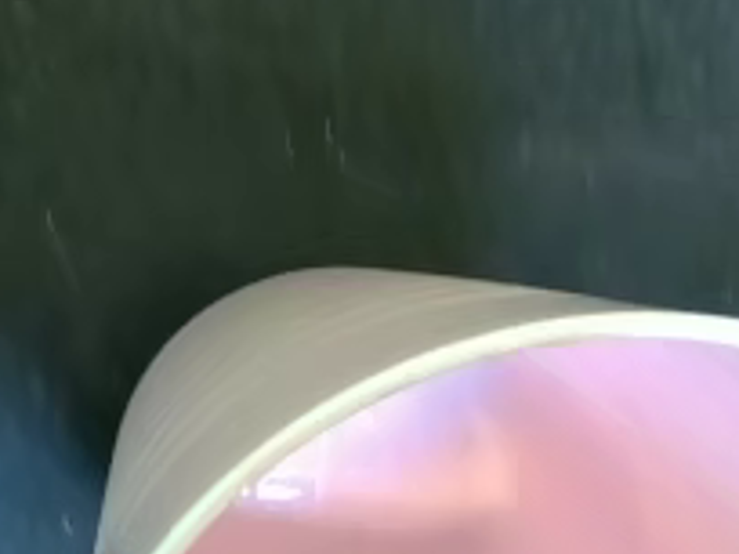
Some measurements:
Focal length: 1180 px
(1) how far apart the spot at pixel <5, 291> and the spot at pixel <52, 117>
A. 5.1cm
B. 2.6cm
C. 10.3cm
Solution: B. 2.6cm
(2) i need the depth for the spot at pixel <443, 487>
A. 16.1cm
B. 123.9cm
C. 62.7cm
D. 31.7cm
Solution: A. 16.1cm
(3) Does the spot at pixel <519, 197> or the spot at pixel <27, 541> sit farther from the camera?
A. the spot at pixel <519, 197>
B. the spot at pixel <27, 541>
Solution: A. the spot at pixel <519, 197>
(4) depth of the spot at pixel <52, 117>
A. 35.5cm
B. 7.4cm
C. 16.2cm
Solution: C. 16.2cm
